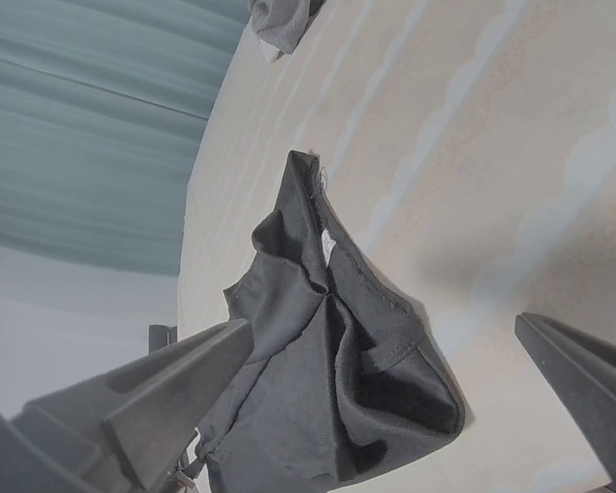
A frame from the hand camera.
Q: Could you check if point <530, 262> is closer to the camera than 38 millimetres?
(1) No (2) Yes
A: 1
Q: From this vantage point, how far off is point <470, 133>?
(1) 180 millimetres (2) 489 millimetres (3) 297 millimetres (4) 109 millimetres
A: 4
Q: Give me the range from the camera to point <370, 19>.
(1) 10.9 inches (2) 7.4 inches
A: 2
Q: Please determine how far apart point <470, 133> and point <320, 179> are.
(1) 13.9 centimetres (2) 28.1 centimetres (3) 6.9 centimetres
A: 1
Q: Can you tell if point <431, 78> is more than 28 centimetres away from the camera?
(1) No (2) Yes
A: 1
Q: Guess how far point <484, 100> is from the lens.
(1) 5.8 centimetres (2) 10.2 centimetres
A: 2
